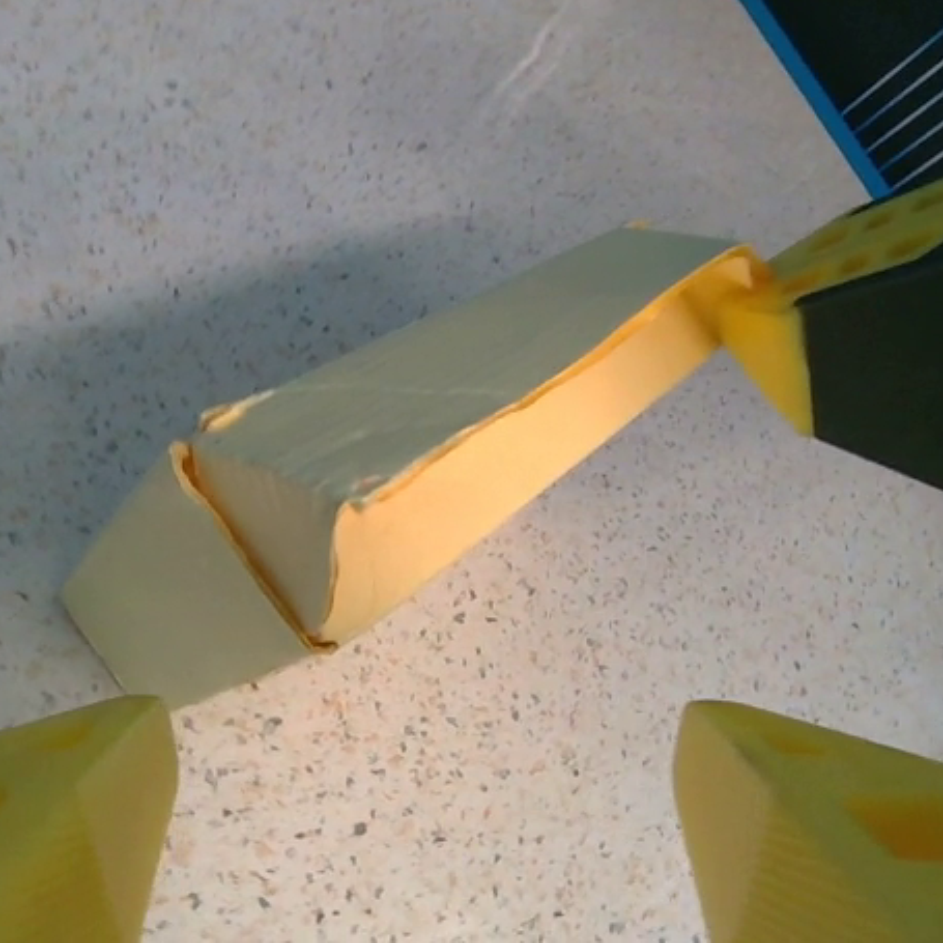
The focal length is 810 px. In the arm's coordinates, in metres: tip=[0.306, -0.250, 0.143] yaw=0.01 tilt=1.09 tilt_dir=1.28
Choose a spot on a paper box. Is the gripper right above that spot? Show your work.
Paper box: pixel (434, 436)
Going straight down, the gripper lands at: (154, 828)
Error right in the picture ≈ 0.004 m
Error up in the picture ≈ 0.045 m
Picture right, in the arm's axes = (cos(yaw), sin(yaw)) = (cos(0.01), sin(0.01)) = (1.000, 0.010)
Picture up, in the arm's axes = (-sin(yaw), cos(yaw)) = (-0.010, 1.000)
Move = error right × picture right + error up × picture up = 0.004 × (1.000, 0.010) + 0.045 × (-0.010, 1.000) = (0.004, 0.045) m
New position = tip + move = (0.306, -0.250) + (0.004, 0.045) = (0.310, -0.205) m
Length of the move = √(0.004² + 0.045²) = 0.045 m
Lined up (within 0.02 m)? 0.045 ≥ 0.02, so no
